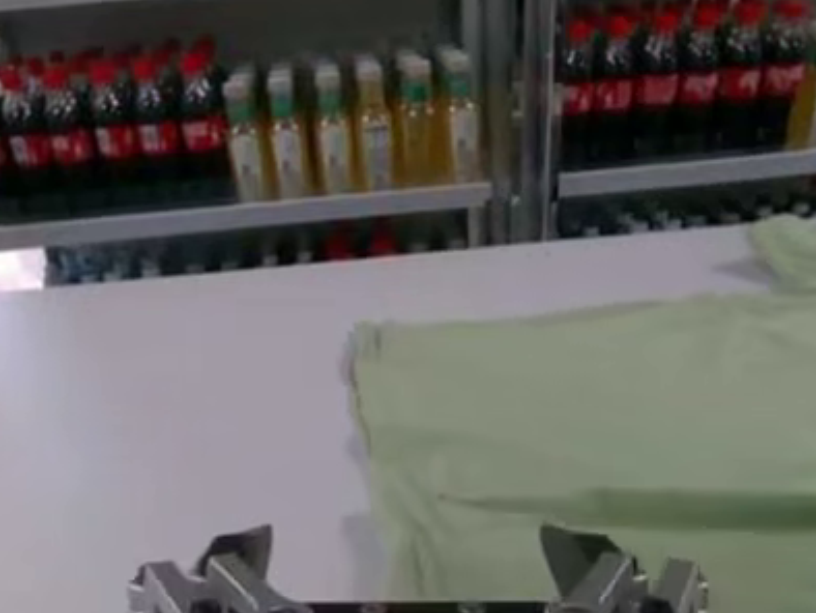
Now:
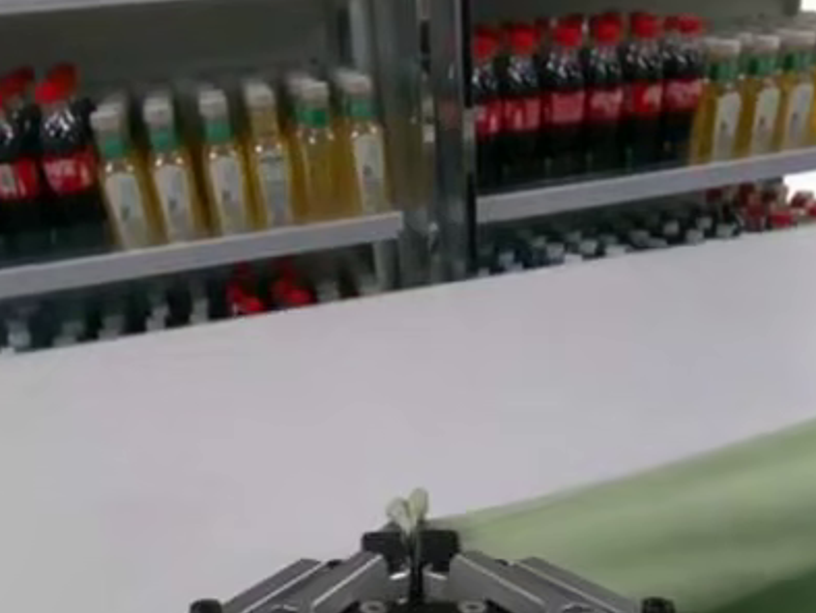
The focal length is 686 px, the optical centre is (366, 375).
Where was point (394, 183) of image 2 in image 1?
[486, 156]
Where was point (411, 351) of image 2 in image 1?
[453, 293]
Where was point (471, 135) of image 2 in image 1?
[558, 113]
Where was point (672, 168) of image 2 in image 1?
[764, 153]
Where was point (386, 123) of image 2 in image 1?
[486, 100]
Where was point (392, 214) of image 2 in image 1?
[481, 184]
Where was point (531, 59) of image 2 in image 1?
[627, 41]
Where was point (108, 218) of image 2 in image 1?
[232, 174]
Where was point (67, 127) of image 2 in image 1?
[203, 94]
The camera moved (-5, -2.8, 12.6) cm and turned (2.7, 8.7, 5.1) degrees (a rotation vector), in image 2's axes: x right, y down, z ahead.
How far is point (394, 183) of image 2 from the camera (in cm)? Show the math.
In image 1: (486, 156)
Lens distortion: small
Corrected for the turn = (486, 156) rotated by (-2.7, -8.7, -5.1) degrees = (362, 189)
Disparity in x = 362 − 394 = -32 px
Pixels from centre = 362 − 366 = -4 px
Depth = (focal length × move right − pixels from centre × move ahead) ÷ disparity = (686 × (-5) − (-4) × 12.6) ÷ (-32) = (-3430 − (-50.4)) ÷ (-32) = -3379.6 ÷ (-32) = 105.6 cm
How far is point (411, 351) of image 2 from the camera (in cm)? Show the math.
In image 1: (453, 293)
Lens distortion: small
Corrected for the turn = (453, 293) rotated by (-2.7, -8.7, -5.1) degrees = (342, 323)
Disparity in x = 342 − 411 = -69 px
Pixels from centre = 342 − 366 = -24 px
Depth = (focal length × move right − pixels from centre × move ahead) ÷ disparity = (686 × (-5) − (-24) × 12.6) ÷ (-69) = (-3430 − (-302.4)) ÷ (-69) = -3127.6 ÷ (-69) = 45.3 cm
